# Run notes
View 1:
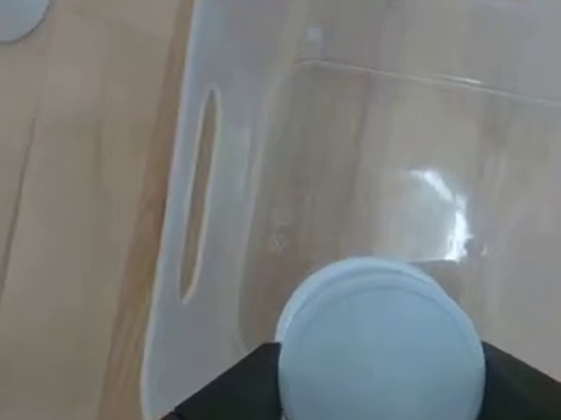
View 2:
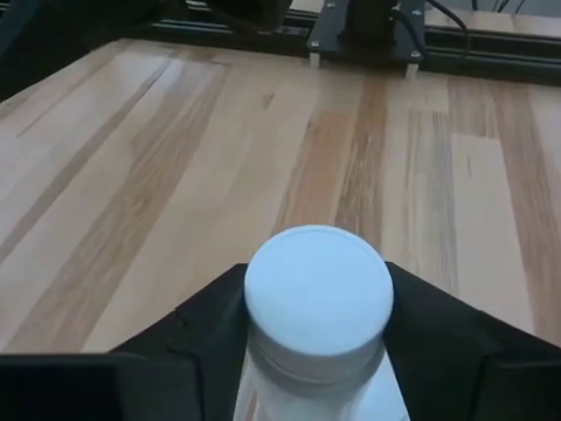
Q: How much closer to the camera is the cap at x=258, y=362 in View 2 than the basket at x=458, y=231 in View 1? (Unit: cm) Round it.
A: 12 centimeters
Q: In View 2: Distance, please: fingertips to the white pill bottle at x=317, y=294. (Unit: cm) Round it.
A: around 2 centimeters
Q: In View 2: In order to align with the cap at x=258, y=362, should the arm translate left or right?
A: left
